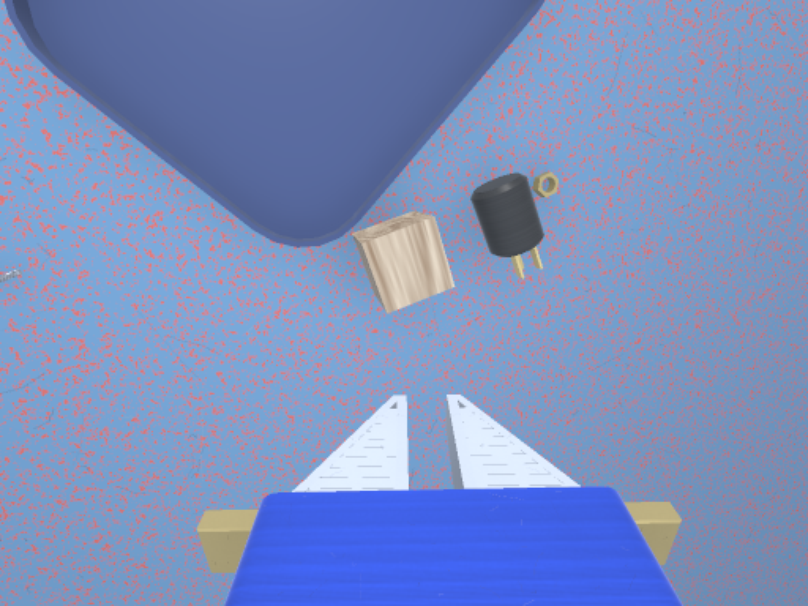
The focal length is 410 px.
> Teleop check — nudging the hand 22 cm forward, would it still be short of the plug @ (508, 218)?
No
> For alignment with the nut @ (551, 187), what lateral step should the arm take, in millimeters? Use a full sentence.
The lateral offset of the nut @ (551, 187) from the gripper fingertips is 83 mm to the right.
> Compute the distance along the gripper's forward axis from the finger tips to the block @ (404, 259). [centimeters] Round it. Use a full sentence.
The gripper's remaining advance to be level with the block @ (404, 259) is 8 cm.
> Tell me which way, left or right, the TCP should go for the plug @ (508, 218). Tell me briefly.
The plug @ (508, 218) is positioned to the gripper's right.
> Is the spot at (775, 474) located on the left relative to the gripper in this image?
No
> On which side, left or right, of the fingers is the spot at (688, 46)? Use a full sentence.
Compared with the jaws, the spot at (688, 46) is off to the right.
